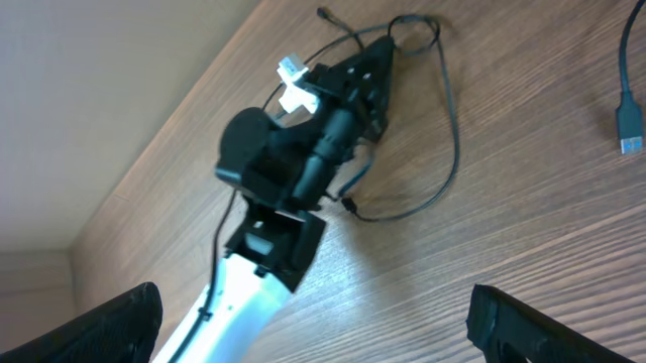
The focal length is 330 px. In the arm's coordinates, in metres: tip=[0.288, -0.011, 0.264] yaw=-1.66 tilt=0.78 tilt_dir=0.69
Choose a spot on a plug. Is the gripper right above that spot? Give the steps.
Plug: at (629, 110)
Where the gripper would land: (480, 239)
Gap right in the picture ≈ 0.111 m
Gap up in the picture ≈ 0.106 m
Picture right, in the arm's axes = (cos(yaw), sin(yaw)) = (cos(-1.66), sin(-1.66)) = (-0.089, -0.996)
Picture up, in the arm's axes = (-sin(yaw), cos(yaw)) = (0.996, -0.089)
Move = gap right × picture right + gap up × picture up = 0.111 × (-0.089, -0.996) + 0.106 × (0.996, -0.089) = (0.096, -0.120) m
Goal = tip + move = (0.288, -0.011) + (0.096, -0.120) = (0.384, -0.131) m
Length of the move = √(0.096² + (-0.120)²) = 0.154 m
Lined up (within 0.02 m)? 0.154 ≥ 0.02, so no
